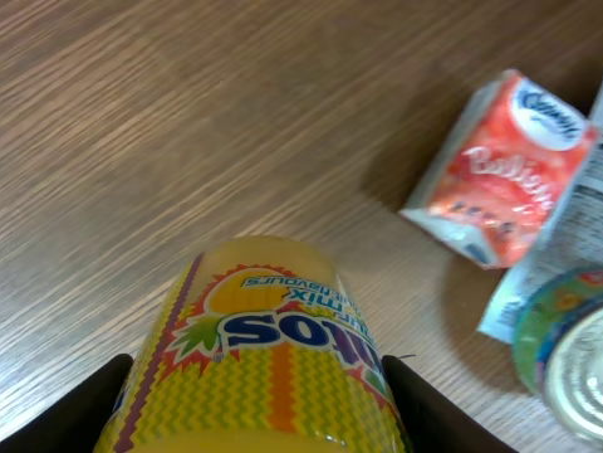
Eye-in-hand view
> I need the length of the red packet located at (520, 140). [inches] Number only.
3.0
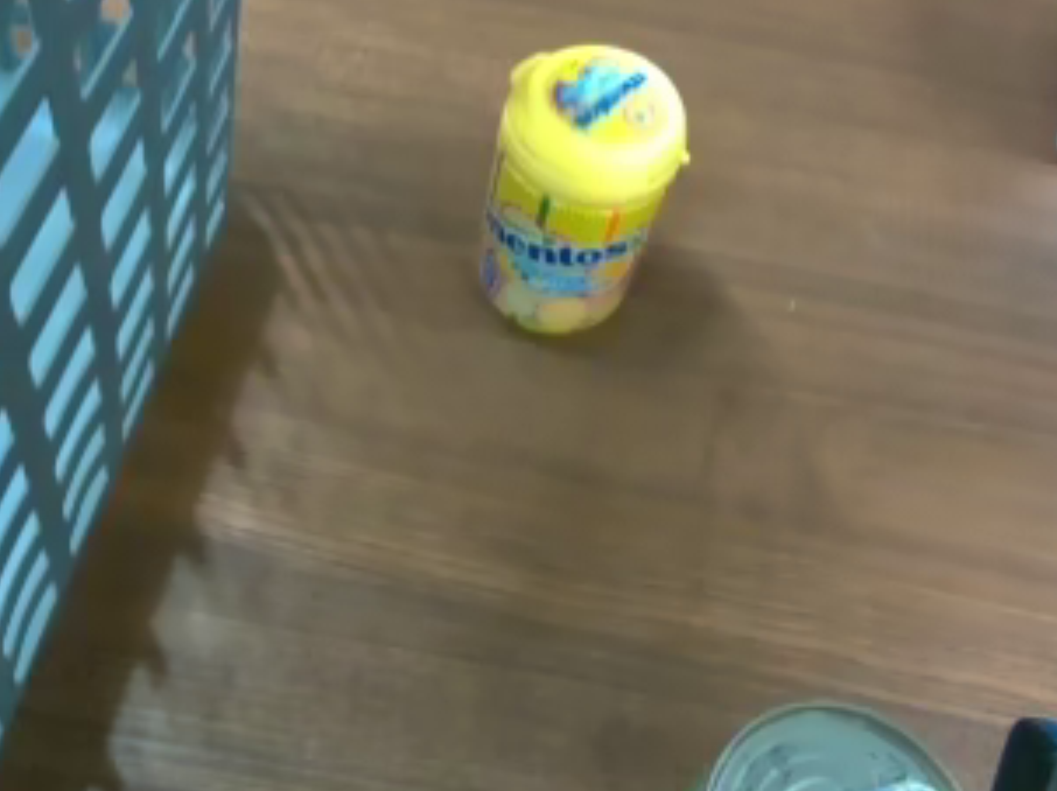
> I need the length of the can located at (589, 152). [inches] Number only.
3.8
